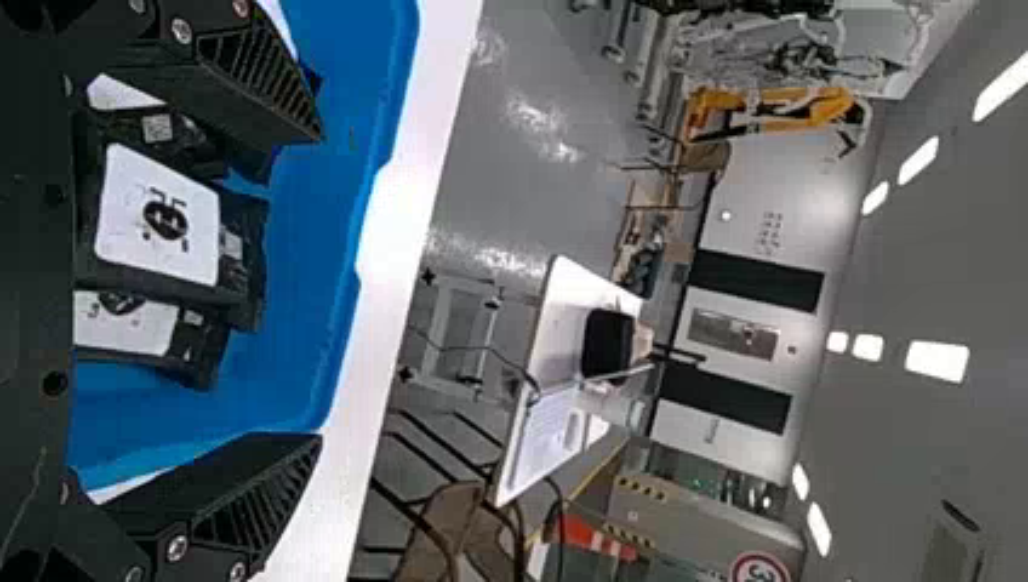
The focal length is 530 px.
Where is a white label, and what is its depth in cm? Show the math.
Position in the image: (158, 226)
Edge pixels: (102, 201), (220, 229)
Span in pixels = sqrt((220 - 102)^2 + (229 - 201)^2) = 121 px
Physical span: about 6.2 cm
Depth = focal length * physical span / span in pixels = 530 * 6.2 / 121 = 27.2 cm
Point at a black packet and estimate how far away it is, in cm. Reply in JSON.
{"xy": [168, 338], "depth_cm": 30.0}
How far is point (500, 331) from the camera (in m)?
2.777
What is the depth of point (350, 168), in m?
0.372
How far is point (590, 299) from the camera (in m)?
1.524
